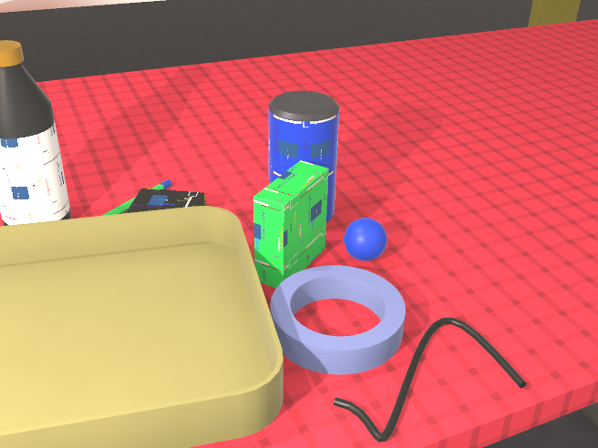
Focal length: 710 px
the bottle at (20, 140) camera range	61.6 cm
depth at the ball at (365, 239)	62.6 cm
the box at (290, 222) z distance from camera	58.4 cm
range the box at (290, 222) to the ball at (365, 239)	7.9 cm
the surface at (277, 388) to the surface at (263, 277) dist	15.2 cm
the surface at (22, 241) depth (from camera)	62.5 cm
